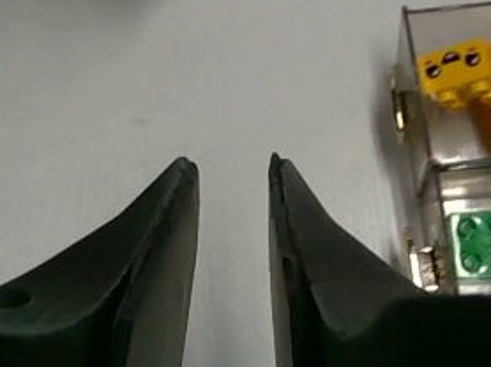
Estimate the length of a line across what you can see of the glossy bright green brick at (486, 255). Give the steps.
Actual size: about 3.2 cm
Opposite edges: (482, 211), (489, 280)
Apparent size = sqrt((489 - 482)^2 + (280 - 211)^2) = 69 px
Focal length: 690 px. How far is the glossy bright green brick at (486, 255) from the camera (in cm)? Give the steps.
Distance = focal length * actual size / apparent size = 690 * 3.2 / 69 = 32.0 cm
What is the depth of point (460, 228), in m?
0.326
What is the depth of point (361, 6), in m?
0.406
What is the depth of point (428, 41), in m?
0.347
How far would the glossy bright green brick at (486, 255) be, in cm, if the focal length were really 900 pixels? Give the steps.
Distance = focal length * actual size / apparent size = 900 * 3.2 / 69 = 41.7 cm
